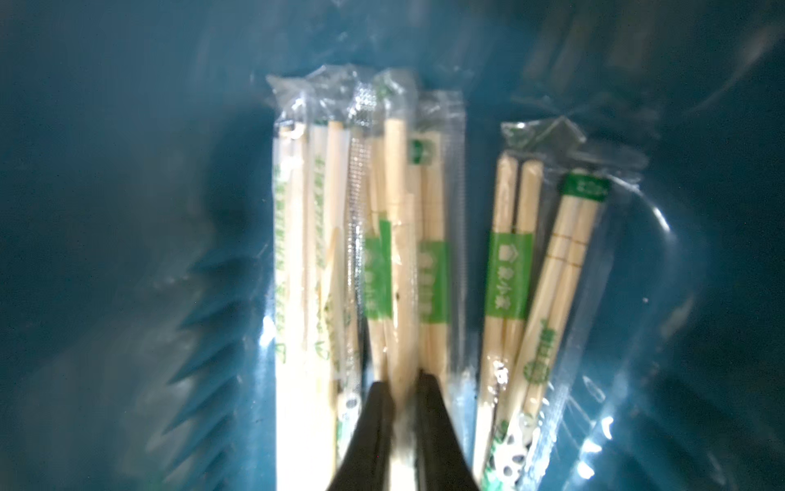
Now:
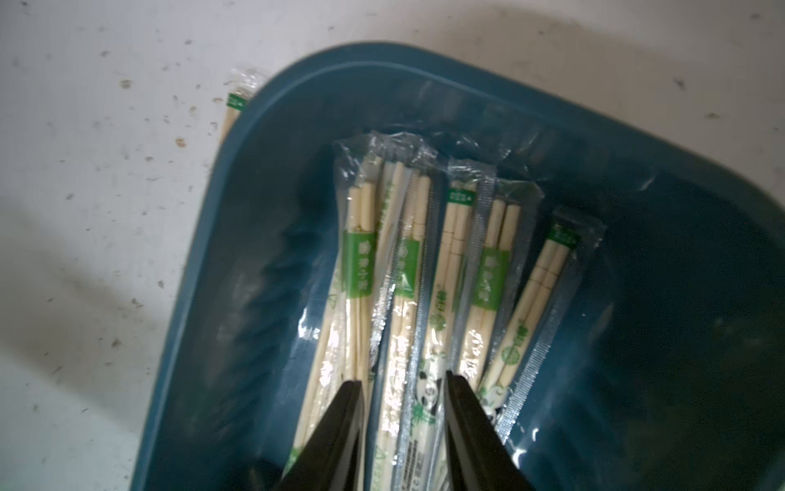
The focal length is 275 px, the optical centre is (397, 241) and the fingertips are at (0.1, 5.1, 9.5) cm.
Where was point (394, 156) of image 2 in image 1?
[320, 113]
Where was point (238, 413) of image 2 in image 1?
out of view
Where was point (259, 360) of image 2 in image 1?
[212, 437]
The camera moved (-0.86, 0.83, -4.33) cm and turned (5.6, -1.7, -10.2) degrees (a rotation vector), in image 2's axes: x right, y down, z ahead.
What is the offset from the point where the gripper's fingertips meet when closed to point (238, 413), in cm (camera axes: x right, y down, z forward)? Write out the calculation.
Same point in image 1: out of view, so can't triangulate
Estimated depth ≈ 13.7 cm
Right of the camera ≈ -8.0 cm
Down from the camera ≈ 8.0 cm
Offset = (right, down, depth) - fingertips = (-8.0, 8.0, 13.7) - (0.1, 5.1, 9.5) = (-8.1, 2.9, 4.2) cm
Between the fingers? no
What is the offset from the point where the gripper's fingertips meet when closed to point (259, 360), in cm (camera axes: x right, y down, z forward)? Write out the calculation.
Same point in image 1: (212, 437)
Lens distortion: small
Without the rotation = (212, 437) rotated by (-5.6, 1.7, 10.2) degrees = (175, 437)
Shift in x = 175 - 259 = -84 px
Pixels from centre = 175 - 397 = -222 px
Depth = (focal length × move right - pixels from centre × move ahead) / shift = (275 × (-0.86) - (-222) × (-4.33)) / (-84) = (-236.5 - 961.26) / (-84) = -1197.76 / (-84) = 14.3 cm
Right of the camera ≈ -7.2 cm
Down from the camera ≈ 5.8 cm
Offset = (right, down, depth) - fingertips = (-7.2, 5.8, 14.3) - (0.1, 5.1, 9.5) = (-7.3, 0.7, 4.8) cm
Between the fingers? no
